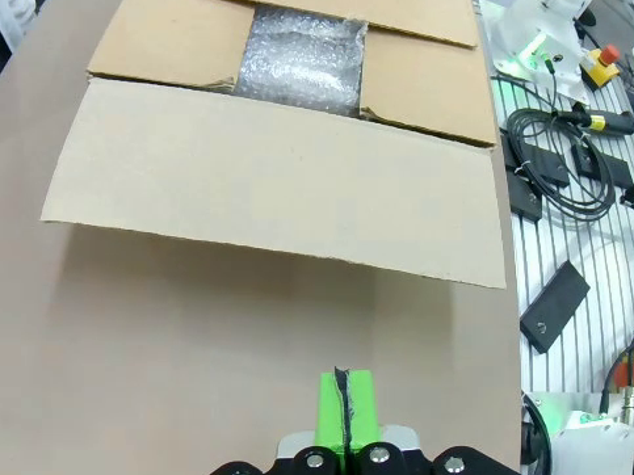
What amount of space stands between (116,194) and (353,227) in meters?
0.16

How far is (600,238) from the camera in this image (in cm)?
71.7

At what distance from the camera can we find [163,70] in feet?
1.16

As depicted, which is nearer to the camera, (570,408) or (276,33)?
(276,33)

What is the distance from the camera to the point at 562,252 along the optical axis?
0.68 meters

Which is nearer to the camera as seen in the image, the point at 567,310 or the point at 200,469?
the point at 200,469

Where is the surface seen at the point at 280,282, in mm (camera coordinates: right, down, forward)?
(-32, 39, 408)

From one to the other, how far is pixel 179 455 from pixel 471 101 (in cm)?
39.6

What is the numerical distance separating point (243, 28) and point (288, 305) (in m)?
0.25

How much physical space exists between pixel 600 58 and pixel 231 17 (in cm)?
85.2

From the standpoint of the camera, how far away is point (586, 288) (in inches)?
25.40

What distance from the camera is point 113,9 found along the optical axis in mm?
510

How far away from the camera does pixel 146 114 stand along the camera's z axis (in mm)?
333

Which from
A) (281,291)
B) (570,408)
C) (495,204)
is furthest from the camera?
(570,408)

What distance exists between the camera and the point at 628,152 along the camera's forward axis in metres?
0.83

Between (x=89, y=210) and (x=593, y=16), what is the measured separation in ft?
11.08

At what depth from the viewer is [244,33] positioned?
0.40 meters

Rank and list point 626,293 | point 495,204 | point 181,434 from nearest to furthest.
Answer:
point 181,434 → point 495,204 → point 626,293

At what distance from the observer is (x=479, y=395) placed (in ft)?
1.32

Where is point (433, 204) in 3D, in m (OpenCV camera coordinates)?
(0.088, -0.026, 0.352)

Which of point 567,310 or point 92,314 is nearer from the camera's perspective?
point 92,314

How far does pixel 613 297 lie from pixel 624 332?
0.06 meters

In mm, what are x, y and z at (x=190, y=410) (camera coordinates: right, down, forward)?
(-99, 134, 347)
